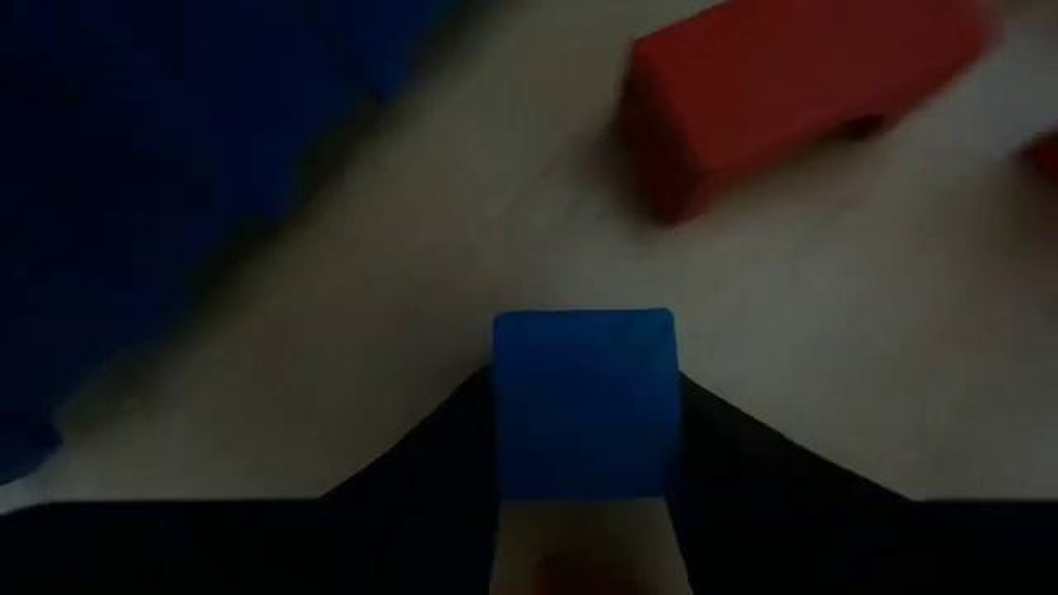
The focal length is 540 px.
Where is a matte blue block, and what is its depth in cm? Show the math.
Location: (586, 366)
Edges: (585, 311), (589, 499)
Size in pixels = √((589 - 585)² + (499 - 311)²) = 188 px
Physical size ≈ 2.9 cm
Distance from the camera = focal length × physical size / size in pixels = 540 × 2.9 / 188 = 8.3 cm
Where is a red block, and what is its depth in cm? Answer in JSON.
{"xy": [772, 73], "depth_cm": 9.8}
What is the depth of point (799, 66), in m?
0.10
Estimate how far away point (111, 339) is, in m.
0.10
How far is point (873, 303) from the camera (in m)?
0.12
